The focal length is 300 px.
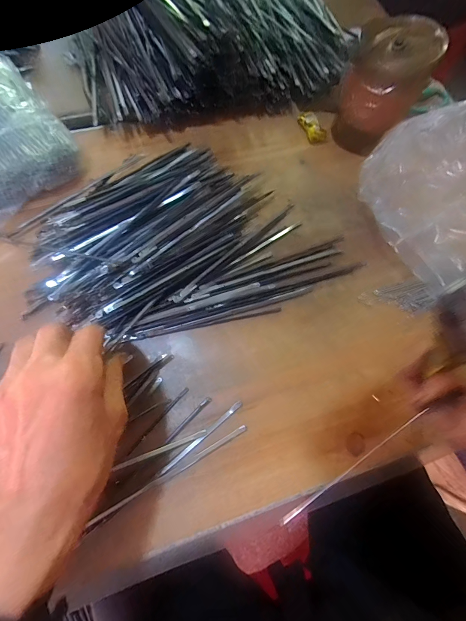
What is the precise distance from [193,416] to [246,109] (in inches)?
15.11

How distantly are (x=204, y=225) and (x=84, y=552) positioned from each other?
1.013 ft

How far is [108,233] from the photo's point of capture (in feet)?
0.993

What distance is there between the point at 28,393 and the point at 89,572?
17.2 cm

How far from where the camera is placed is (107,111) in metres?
0.358

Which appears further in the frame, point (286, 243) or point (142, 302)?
point (286, 243)

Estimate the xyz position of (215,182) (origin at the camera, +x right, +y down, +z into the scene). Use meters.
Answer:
(-0.020, -0.141, 0.324)

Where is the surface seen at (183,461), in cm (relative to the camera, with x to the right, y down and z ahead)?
(-4.5, 13.6, 26.7)

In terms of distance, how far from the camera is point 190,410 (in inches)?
11.08

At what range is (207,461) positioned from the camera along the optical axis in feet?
0.887

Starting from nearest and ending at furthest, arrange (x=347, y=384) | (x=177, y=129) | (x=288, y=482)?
(x=288, y=482), (x=347, y=384), (x=177, y=129)

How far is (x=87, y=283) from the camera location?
0.928 ft

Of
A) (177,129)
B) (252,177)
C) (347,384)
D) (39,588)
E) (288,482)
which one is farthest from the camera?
(177,129)

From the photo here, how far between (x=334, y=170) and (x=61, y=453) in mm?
401

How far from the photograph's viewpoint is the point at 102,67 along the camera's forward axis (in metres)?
0.377

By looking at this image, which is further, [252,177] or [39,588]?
[252,177]

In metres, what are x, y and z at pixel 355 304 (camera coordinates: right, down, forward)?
(0.135, -0.007, 0.327)

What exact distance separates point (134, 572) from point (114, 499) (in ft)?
0.182

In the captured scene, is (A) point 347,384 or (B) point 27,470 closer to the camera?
(B) point 27,470

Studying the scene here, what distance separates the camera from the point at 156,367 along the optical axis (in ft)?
0.954

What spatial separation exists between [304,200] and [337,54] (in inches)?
7.41

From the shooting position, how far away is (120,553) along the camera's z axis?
0.241 metres

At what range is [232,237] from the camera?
326 millimetres
